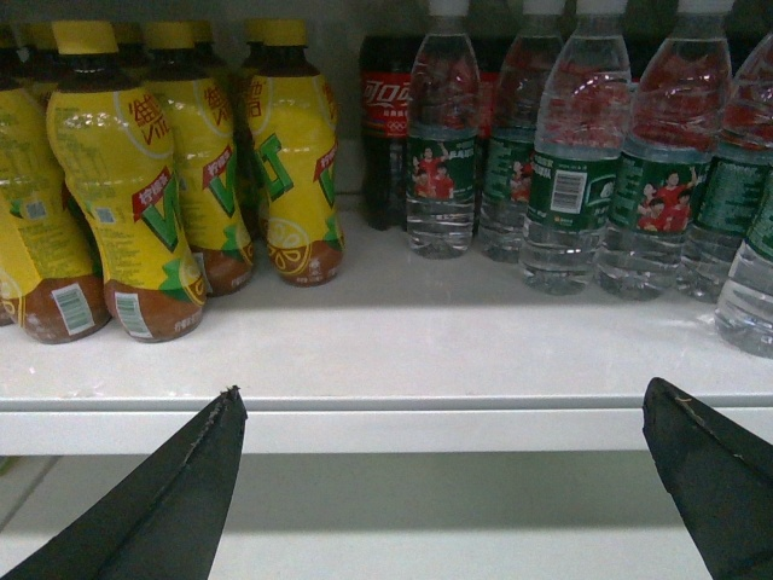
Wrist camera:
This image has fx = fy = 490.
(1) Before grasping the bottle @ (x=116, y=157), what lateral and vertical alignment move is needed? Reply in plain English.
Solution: 17.4 centimetres left and 0.1 centimetres up in the tool frame.
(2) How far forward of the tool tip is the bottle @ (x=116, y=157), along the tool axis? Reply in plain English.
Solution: 21.0 centimetres along the approach axis.
